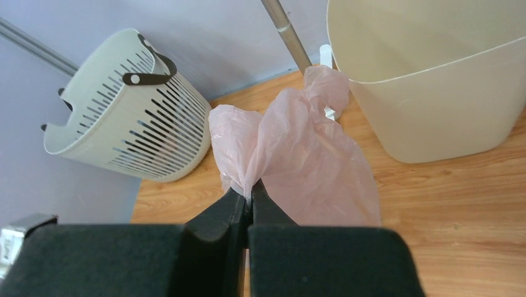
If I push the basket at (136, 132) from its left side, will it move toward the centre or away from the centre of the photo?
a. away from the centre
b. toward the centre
b
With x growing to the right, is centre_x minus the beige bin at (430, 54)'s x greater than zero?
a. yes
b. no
b
